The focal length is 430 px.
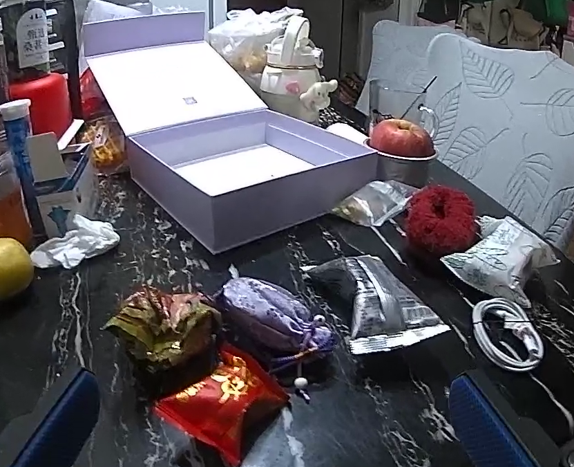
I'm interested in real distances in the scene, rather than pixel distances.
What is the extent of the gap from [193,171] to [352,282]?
0.315 m

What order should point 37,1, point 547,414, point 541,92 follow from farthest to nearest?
1. point 541,92
2. point 37,1
3. point 547,414

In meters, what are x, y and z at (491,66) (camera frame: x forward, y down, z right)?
(0.678, -0.310, 0.380)

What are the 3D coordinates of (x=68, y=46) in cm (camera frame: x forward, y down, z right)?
(51.3, -27.3, -31.3)

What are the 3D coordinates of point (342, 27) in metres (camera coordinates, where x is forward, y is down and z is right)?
(3.129, -1.663, 0.457)

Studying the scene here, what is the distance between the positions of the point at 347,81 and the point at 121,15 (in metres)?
2.320

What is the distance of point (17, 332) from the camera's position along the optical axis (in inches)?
10.96

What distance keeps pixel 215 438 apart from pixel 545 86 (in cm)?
70.2

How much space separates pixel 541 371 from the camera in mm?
268

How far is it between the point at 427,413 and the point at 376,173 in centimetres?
30.9

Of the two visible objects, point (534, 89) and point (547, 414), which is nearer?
point (547, 414)

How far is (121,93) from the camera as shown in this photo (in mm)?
550

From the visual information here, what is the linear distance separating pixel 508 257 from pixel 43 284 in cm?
40.4

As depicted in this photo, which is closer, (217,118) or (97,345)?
(97,345)

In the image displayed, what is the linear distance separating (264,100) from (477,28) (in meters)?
2.031

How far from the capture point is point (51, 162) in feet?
1.136

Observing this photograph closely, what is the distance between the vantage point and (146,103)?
550mm

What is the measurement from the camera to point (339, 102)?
93.5 cm

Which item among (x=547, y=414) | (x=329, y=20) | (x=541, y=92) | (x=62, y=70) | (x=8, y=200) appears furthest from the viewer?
(x=329, y=20)

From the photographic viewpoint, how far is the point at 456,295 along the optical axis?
0.346 metres

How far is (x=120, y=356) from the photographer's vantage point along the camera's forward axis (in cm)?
27.2

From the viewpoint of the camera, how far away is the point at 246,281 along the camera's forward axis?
0.905 ft

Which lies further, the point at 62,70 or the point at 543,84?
the point at 543,84
